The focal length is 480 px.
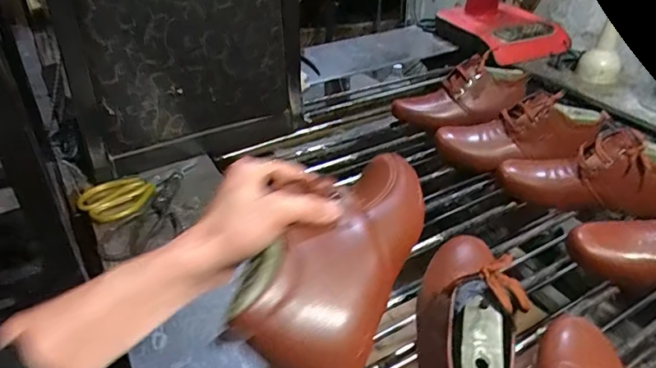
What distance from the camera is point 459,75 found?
3.198 ft

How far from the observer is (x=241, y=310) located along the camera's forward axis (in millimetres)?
367

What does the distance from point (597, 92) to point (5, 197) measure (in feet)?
3.797

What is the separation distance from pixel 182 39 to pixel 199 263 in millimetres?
468

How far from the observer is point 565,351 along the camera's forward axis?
0.507 metres

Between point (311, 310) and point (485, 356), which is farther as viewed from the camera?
point (485, 356)

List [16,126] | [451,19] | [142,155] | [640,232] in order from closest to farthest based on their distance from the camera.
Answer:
[16,126]
[640,232]
[142,155]
[451,19]

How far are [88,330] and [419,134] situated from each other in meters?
0.791

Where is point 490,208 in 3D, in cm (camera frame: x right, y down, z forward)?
(26.9, 4.0, 79.2)

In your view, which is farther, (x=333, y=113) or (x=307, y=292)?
(x=333, y=113)

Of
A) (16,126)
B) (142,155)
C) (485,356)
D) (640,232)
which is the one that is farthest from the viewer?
(142,155)

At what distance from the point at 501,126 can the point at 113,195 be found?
26.79 inches

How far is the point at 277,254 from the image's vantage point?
0.400 m

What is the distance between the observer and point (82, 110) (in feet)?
2.378

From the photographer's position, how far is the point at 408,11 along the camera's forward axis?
2.699 meters

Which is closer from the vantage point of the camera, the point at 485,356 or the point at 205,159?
the point at 485,356

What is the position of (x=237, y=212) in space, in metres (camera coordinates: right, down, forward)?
(-0.073, 0.023, 0.388)

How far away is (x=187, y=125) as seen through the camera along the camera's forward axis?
830mm

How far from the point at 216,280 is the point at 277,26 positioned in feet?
1.773

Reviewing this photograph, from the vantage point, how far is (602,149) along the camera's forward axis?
72.5 cm

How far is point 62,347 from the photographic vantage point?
1.142 feet

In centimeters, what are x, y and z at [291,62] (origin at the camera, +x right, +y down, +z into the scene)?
(-6.7, -22.4, 87.6)

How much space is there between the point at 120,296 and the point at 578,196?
695mm
